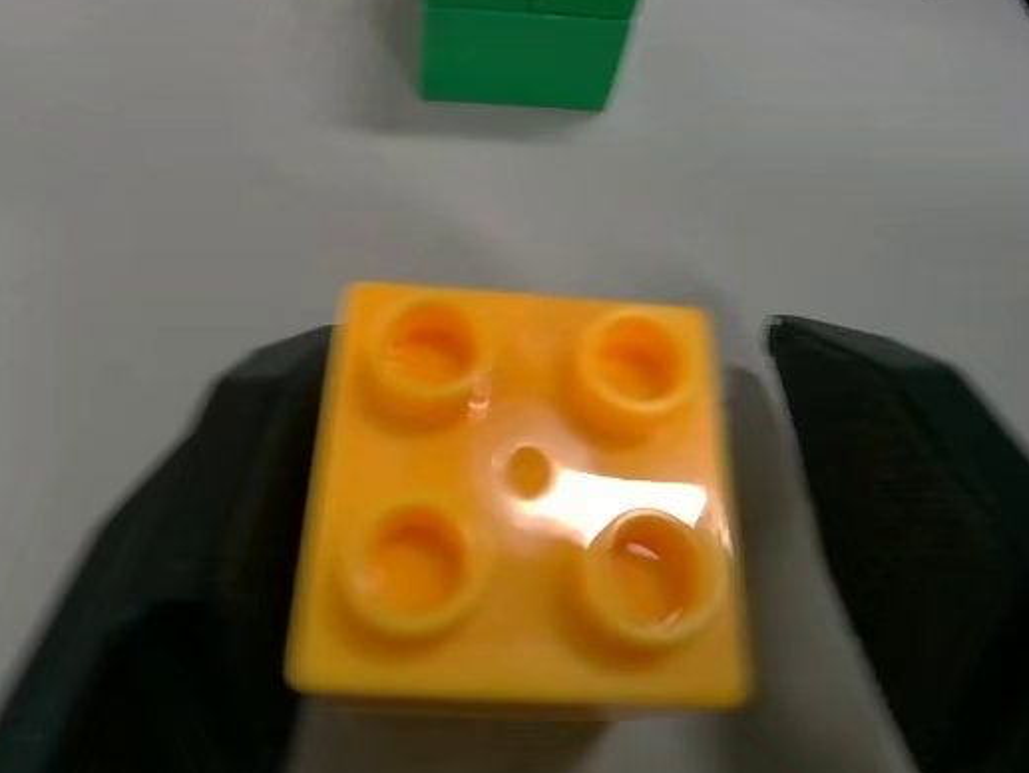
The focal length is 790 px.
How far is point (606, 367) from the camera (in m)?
0.077
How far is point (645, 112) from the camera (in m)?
0.122
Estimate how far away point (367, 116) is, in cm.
11.7
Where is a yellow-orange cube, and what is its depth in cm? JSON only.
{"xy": [524, 495], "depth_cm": 6.9}
